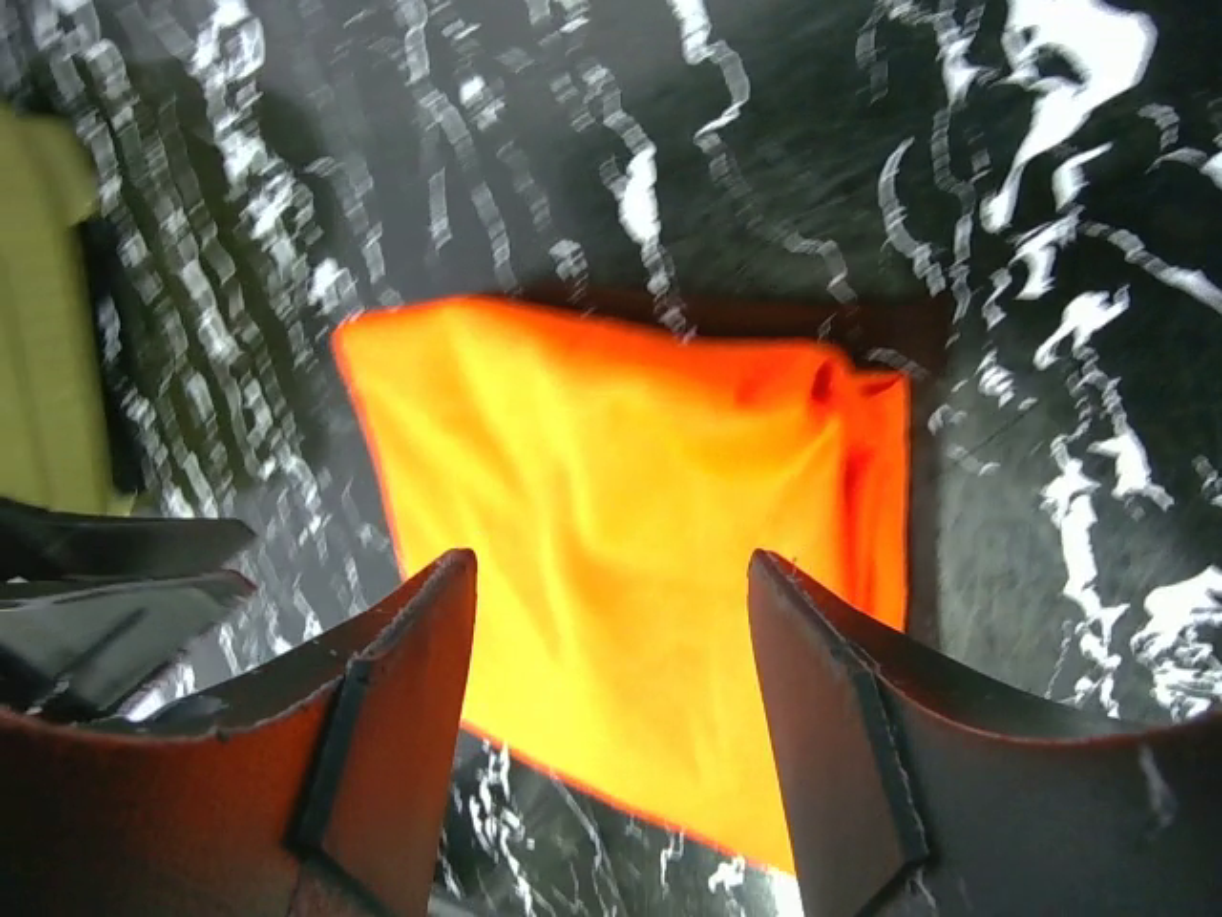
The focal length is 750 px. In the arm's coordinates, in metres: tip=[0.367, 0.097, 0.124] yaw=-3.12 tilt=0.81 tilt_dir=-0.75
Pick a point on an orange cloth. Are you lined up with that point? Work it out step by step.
Orange cloth: at (613, 463)
Going straight down, the gripper lands at: (769, 468)
Offset right in the picture ≈ -0.055 m
Offset up in the picture ≈ -0.011 m
Picture right, in the arm's axes = (cos(yaw), sin(yaw)) = (cos(-3.12), sin(-3.12)) = (-1.000, -0.022)
Picture up, in the arm's axes = (-sin(yaw), cos(yaw)) = (0.022, -1.000)
Move = offset right · picture right + offset up · picture up = -0.055 · (-1.000, -0.022) + (-0.011) · (0.022, -1.000) = (0.055, 0.012) m
Goal = tip + move = (0.367, 0.097) + (0.055, 0.012) = (0.422, 0.109) m
Distance to move = √(0.055² + 0.012²) = 0.056 m
Lined up (within 0.02 m)? 0.056 ≥ 0.02, so no
